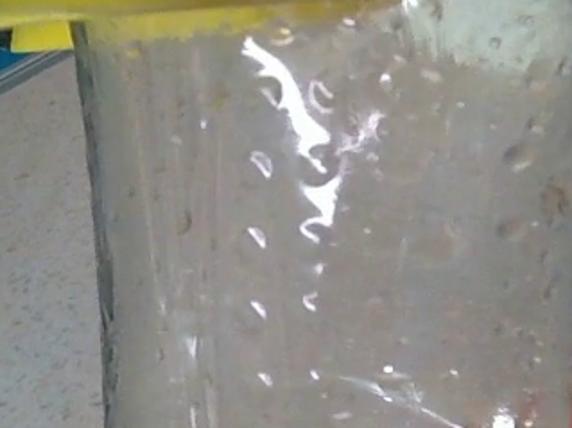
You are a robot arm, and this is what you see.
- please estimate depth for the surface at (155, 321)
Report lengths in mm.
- 61mm
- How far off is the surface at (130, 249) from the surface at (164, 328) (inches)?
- 0.3in
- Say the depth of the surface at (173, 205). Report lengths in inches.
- 2.3in
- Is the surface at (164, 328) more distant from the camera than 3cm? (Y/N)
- Y
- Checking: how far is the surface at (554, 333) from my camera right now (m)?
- 0.062m
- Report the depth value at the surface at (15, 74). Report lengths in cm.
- 62.0cm
